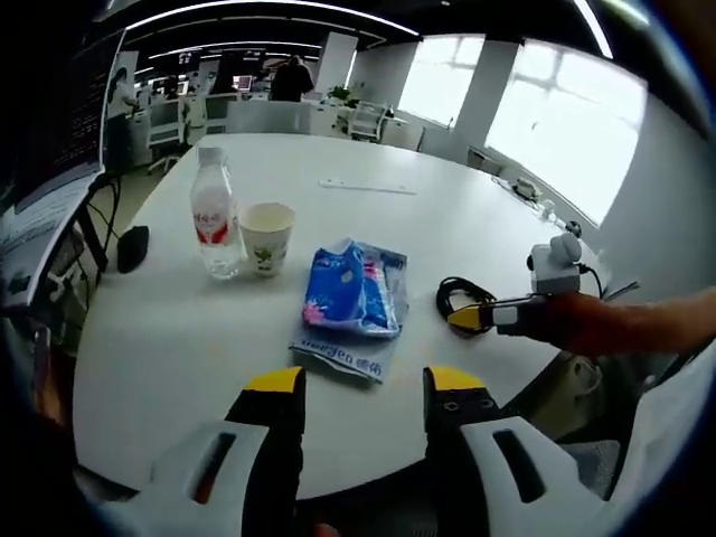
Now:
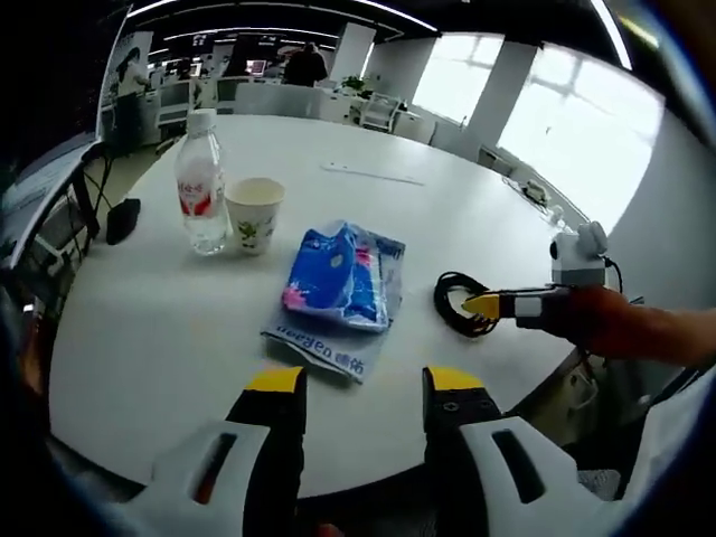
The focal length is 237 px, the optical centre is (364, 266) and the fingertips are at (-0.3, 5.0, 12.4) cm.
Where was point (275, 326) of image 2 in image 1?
[300, 340]
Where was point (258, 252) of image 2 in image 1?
[273, 273]
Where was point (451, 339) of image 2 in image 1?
[455, 338]
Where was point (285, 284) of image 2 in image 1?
[303, 301]
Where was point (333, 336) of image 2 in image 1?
[352, 344]
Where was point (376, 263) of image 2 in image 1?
[382, 275]
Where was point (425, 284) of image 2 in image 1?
[428, 290]
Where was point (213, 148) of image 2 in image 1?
[226, 179]
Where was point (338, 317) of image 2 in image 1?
[356, 328]
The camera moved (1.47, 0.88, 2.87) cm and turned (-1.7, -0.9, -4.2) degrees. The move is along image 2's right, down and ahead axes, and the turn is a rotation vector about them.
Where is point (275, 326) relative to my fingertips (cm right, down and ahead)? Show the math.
Match in image 1: (300, 340)
Lens distortion: too large to triangulate
Estimated depth: about 20.6 cm
Right of the camera: about -8.3 cm
Down from the camera: about 5.6 cm
From the fingertips = (right, down, depth) - fingertips = (-8.3, 5.6, 20.6) - (-0.3, 5.0, 12.4) = (-8.0, 0.6, 8.2) cm
Would the fingertips close on that exact spot? no
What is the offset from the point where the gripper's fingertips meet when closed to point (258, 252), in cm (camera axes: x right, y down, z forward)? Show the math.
Match in image 1: (273, 273)
Lens distortion: too large to triangulate
Estimated depth: about 27.6 cm
Right of the camera: about -13.3 cm
Down from the camera: about -1.8 cm
From the fingertips = (right, down, depth) - fingertips = (-13.3, -1.8, 27.6) - (-0.3, 5.0, 12.4) = (-13.0, -6.8, 15.2) cm
Would the fingertips close on that exact spot? no
